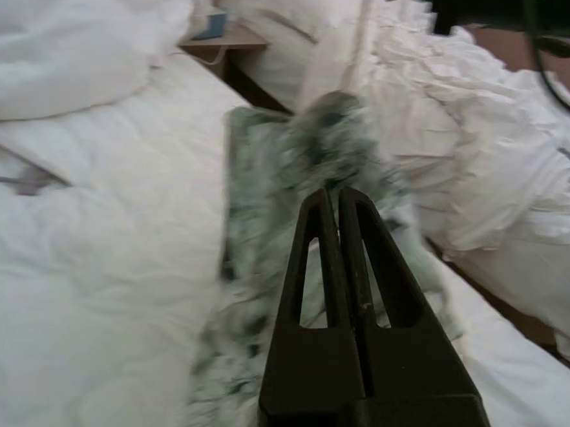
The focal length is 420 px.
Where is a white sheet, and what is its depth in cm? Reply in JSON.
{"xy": [273, 65], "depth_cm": 169.7}
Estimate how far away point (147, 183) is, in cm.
74.5
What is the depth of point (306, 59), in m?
1.55
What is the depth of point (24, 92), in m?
0.75
